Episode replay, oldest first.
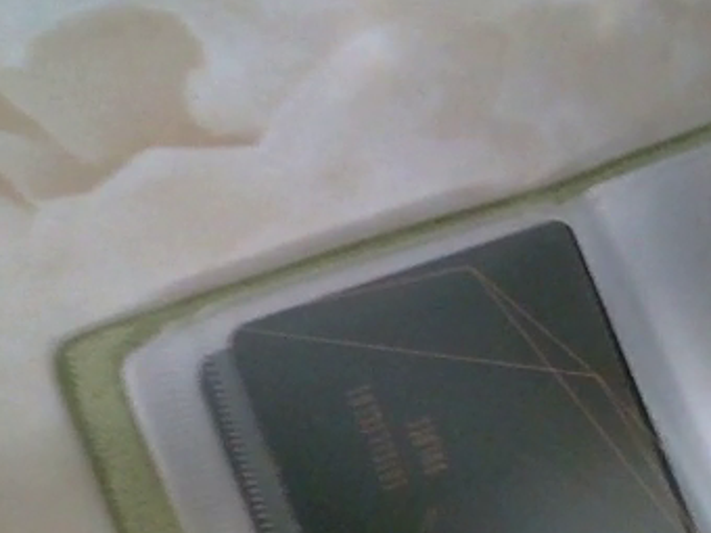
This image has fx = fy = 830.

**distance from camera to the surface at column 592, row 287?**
Approx. 14.0 centimetres

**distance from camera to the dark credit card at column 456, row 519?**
Approx. 12.1 centimetres

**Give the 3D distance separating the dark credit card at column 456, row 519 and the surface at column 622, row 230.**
Approx. 6.1 centimetres

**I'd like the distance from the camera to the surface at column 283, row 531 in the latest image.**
Approx. 11.4 centimetres

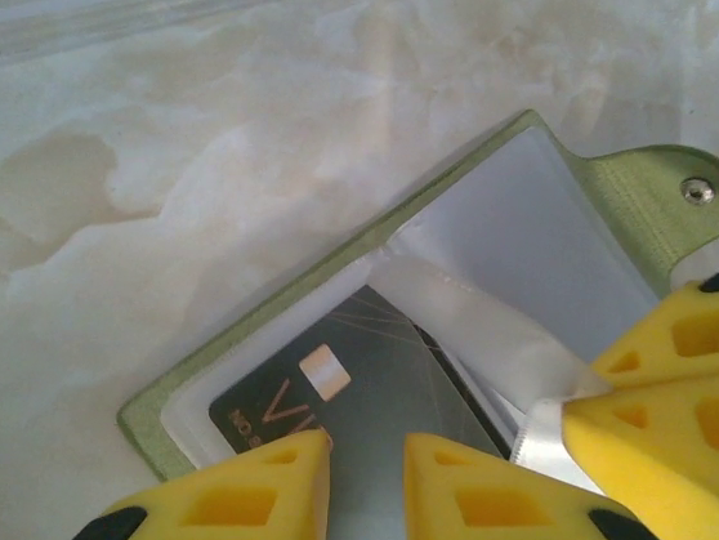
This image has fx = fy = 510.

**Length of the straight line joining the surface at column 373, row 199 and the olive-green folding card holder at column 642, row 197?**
Approx. 10.1 centimetres

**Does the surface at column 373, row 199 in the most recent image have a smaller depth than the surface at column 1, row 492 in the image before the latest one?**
No

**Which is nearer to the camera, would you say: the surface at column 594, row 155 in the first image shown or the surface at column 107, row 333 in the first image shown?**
The surface at column 107, row 333 in the first image shown

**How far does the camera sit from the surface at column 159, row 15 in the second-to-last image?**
Approx. 13.4 centimetres

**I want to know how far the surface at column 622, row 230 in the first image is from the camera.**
Approx. 14.7 centimetres

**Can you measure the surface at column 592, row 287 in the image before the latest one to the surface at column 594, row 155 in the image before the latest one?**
Approx. 2.6 centimetres

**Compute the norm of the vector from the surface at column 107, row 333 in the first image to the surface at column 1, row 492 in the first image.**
Approx. 2.5 centimetres

